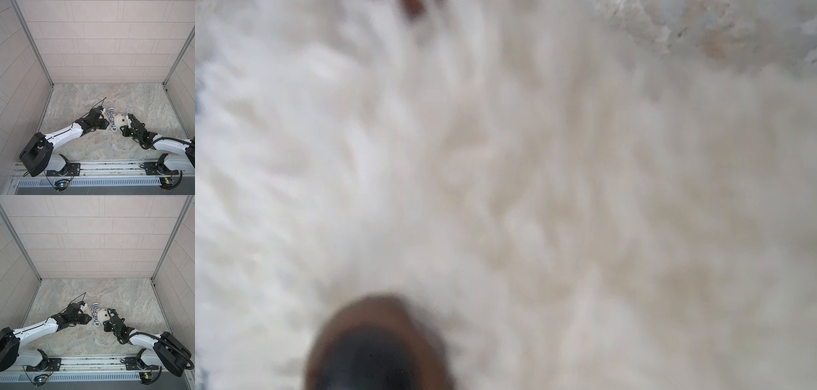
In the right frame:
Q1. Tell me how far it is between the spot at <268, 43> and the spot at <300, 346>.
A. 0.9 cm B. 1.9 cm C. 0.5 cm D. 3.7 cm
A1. D. 3.7 cm

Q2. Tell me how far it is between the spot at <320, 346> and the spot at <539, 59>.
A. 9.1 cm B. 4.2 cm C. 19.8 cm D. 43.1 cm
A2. B. 4.2 cm

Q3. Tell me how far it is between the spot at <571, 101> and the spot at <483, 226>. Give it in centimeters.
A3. 1.8 cm

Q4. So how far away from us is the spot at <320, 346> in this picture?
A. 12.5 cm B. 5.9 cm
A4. B. 5.9 cm

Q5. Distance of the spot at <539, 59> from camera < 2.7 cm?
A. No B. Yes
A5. A. No

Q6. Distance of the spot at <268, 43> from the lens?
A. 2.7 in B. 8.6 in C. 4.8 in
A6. A. 2.7 in

